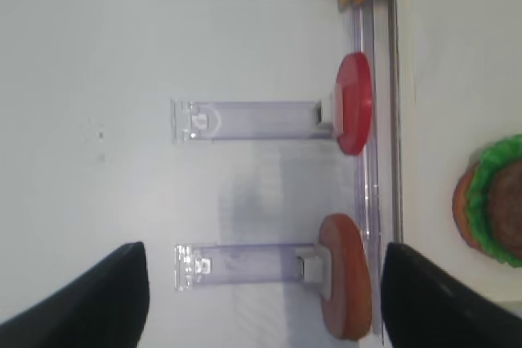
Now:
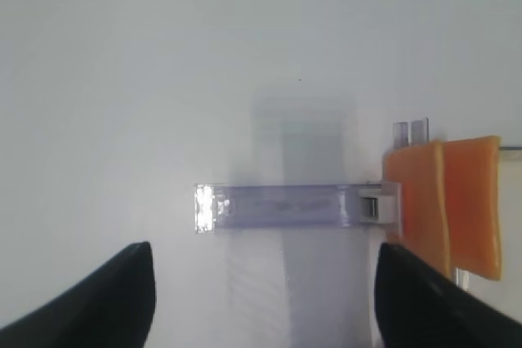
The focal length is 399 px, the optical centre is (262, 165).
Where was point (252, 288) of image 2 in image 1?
[219, 43]
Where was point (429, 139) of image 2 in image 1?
out of view
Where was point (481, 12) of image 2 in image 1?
out of view
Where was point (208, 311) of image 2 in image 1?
[180, 61]
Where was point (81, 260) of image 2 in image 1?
[67, 10]
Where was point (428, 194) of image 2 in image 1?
out of view
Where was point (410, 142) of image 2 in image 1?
out of view
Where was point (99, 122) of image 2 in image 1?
out of view
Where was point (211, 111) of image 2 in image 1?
out of view
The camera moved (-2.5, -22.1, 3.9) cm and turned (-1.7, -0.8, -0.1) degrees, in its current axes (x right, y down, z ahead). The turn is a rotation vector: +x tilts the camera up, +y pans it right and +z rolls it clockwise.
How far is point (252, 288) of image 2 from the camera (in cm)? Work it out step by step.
Same point in image 1: (219, 43)
Lens distortion: small
Without the rotation = (219, 43) rotated by (1.7, 0.8, 0.1) degrees = (224, 30)
Parallax in y = 30 − 288 = -258 px
Pixels from centre = 30 − 165 = -135 px
Depth = (focal length × move down − pixels from centre × move ahead) ÷ parallax = (399 × (-22.1) − (-135) × 3.9) ÷ (-258) = (-8817.9 − (-526.5)) ÷ (-258) = -8291.4 ÷ (-258) = 32.1 cm
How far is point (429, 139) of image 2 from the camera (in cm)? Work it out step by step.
Same point in image 1: out of view, so can't triangulate
Depth ≈ 33.4 cm
